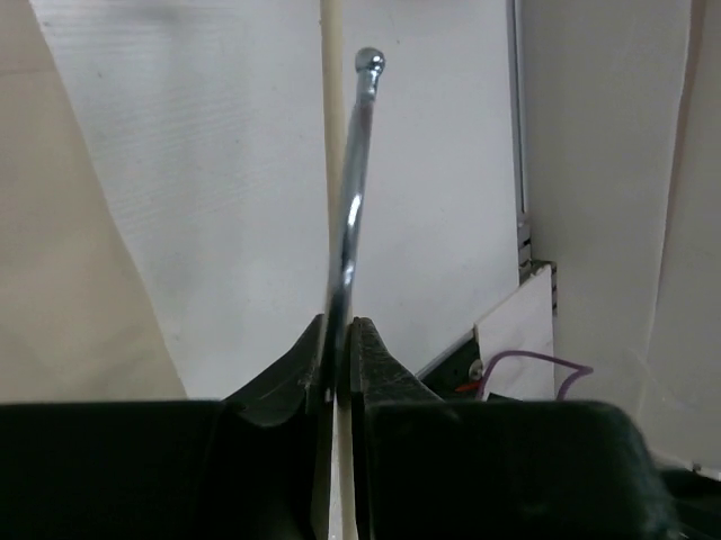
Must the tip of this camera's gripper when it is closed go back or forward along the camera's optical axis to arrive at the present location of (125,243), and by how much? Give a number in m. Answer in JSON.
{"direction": "forward", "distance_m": 0.096}

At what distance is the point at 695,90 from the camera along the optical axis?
1.574 ft

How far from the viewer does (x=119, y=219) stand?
0.793ft

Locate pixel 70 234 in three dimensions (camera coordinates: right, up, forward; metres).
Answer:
(-0.152, 0.022, 0.226)

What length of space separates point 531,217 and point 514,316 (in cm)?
14.7

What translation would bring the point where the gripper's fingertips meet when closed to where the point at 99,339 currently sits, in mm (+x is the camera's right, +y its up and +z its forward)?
(-141, -19, 94)

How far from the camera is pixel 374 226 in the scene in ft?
1.247

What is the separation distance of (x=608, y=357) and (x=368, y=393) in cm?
67.4

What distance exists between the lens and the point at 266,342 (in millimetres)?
322

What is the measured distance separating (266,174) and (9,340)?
17.0cm

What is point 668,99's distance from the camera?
0.479 meters

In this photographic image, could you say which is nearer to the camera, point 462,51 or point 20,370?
point 20,370

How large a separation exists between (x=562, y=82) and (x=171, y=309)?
1.678ft

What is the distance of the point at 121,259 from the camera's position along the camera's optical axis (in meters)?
0.245

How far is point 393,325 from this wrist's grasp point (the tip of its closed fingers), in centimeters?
27.3

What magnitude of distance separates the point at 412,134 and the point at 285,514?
37.2 cm

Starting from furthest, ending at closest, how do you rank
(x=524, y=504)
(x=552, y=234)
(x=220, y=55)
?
1. (x=552, y=234)
2. (x=220, y=55)
3. (x=524, y=504)

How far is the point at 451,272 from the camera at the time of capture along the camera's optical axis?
1.545 feet

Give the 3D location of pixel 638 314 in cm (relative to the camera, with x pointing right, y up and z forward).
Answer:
(37.3, -5.2, 59.4)

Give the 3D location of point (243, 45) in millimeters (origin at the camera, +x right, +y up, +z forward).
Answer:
(-75, 144, 273)

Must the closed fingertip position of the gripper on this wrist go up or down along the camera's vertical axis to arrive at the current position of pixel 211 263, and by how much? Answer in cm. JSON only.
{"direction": "up", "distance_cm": 2.4}

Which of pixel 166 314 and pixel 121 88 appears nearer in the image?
pixel 121 88

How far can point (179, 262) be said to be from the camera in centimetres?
26.9

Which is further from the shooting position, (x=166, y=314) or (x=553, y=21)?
(x=553, y=21)

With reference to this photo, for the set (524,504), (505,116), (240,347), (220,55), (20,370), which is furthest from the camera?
(505,116)

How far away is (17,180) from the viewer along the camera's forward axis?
8.14 inches

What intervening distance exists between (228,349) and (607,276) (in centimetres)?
52.0
